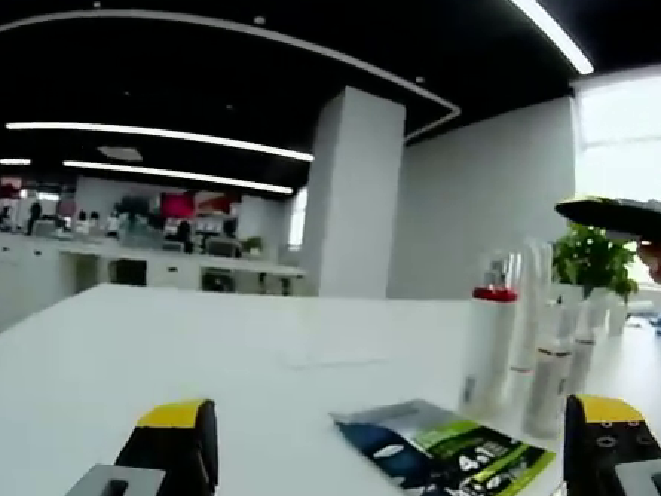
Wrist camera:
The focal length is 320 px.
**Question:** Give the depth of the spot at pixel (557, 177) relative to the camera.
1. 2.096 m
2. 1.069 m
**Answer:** 1.

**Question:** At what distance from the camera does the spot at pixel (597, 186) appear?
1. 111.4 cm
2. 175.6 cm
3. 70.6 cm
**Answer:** 2.

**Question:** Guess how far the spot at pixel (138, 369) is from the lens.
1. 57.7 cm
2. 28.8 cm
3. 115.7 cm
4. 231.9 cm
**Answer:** 2.

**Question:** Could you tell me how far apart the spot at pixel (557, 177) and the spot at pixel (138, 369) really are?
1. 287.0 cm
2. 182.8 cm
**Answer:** 1.

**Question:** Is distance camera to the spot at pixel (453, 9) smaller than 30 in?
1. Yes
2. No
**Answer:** 2.

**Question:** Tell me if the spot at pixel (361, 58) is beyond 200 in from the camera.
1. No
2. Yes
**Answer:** 1.

